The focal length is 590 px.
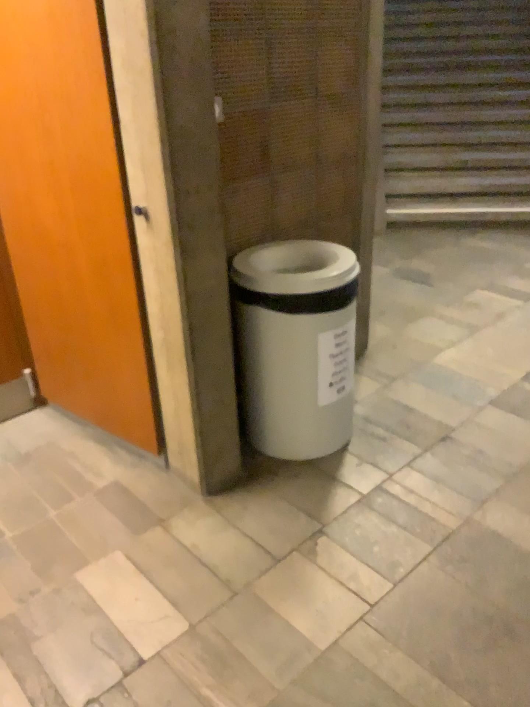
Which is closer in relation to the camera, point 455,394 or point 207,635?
point 207,635

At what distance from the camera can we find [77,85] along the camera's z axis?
1.73 m

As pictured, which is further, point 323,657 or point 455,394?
point 455,394

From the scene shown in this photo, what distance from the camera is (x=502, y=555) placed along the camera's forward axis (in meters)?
1.80

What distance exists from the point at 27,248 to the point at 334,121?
1.31 metres

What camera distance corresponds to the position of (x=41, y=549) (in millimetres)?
1900

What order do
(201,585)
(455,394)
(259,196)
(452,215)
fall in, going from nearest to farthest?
(201,585) → (259,196) → (455,394) → (452,215)

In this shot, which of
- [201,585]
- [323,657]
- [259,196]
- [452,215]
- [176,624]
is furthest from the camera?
[452,215]

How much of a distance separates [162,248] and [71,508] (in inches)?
38.6

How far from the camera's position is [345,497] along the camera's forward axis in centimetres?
207

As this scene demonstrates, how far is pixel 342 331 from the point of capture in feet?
6.84

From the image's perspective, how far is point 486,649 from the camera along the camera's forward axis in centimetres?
153

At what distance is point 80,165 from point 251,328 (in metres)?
0.76

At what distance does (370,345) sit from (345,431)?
0.87 meters

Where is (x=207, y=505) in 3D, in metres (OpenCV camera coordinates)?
(-0.20, 0.55, 2.07)

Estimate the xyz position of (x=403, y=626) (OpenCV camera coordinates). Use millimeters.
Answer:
(373, 753, 1594)

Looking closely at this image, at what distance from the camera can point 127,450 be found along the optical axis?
7.66 feet

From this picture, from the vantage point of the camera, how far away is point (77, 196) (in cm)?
194

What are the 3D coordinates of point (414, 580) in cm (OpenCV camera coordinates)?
(44, 68, 173)

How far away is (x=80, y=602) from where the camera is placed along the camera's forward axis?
5.61 feet

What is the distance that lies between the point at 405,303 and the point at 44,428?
2155mm

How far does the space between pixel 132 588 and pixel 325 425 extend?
880mm

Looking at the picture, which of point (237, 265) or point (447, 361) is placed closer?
point (237, 265)
